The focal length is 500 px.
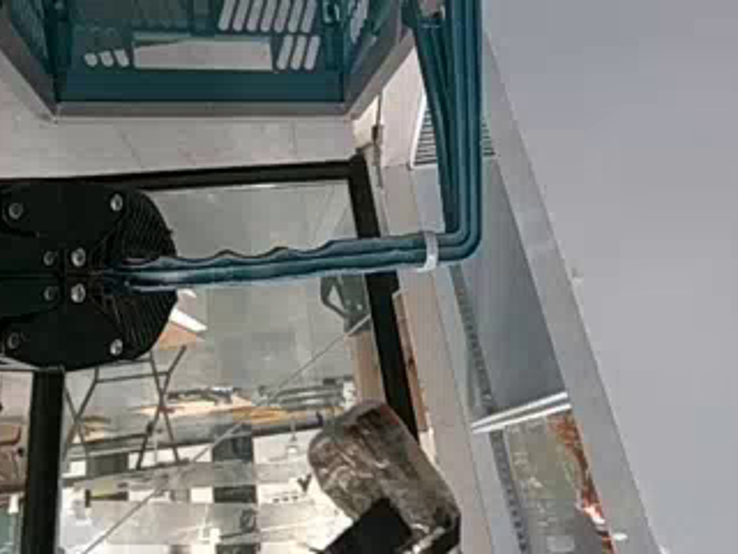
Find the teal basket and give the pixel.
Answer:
(204,86)

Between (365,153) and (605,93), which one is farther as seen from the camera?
(365,153)

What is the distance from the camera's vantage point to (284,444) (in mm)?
771

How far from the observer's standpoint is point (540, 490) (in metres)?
0.62

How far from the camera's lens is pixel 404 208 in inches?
34.77

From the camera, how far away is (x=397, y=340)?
2.673 ft

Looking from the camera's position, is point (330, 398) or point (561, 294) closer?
point (561, 294)

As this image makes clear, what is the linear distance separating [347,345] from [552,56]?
0.58m

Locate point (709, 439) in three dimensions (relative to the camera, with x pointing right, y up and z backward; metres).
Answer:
(0.172, -0.083, -0.265)

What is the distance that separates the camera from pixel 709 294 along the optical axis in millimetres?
297

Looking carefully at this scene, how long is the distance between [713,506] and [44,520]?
2.482 ft

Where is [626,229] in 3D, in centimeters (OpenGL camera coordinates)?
(15.2, 2.8, -30.6)

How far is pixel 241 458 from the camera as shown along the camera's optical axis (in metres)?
0.76

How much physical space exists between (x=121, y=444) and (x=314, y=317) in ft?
1.18

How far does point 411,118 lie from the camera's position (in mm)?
799

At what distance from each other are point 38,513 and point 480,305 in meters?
0.70

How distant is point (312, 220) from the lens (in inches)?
34.70
